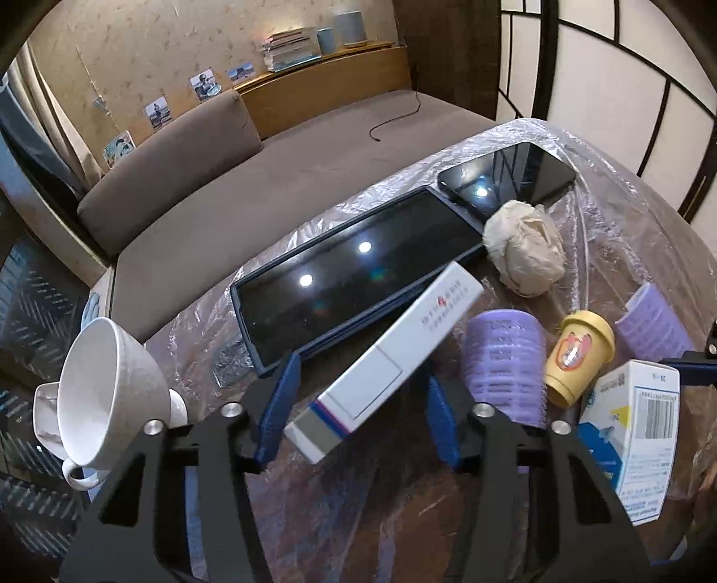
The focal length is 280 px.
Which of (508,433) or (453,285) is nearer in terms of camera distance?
(508,433)

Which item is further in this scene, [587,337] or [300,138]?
[300,138]

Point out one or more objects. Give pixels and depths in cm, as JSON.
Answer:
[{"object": "long white box", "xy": [386, 359], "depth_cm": 8.2}]

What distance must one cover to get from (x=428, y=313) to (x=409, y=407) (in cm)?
6.0

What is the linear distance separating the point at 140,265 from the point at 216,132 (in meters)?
0.639

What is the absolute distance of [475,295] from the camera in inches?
3.70

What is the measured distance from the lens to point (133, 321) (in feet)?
2.287

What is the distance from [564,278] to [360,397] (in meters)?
0.154

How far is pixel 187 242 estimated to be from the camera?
835mm

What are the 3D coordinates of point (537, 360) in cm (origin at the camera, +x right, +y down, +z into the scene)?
(7.5, 2.8, 9.3)

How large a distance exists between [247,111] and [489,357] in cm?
133.1

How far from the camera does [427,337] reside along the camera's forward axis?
86mm

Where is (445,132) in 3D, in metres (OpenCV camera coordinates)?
(0.370, -0.657, 0.955)

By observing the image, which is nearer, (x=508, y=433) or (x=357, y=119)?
(x=508, y=433)

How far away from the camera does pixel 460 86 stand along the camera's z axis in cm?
118.5

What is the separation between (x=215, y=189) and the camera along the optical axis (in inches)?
39.10

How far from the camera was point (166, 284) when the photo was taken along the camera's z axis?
2.455ft

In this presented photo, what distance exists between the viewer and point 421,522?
0.091 meters
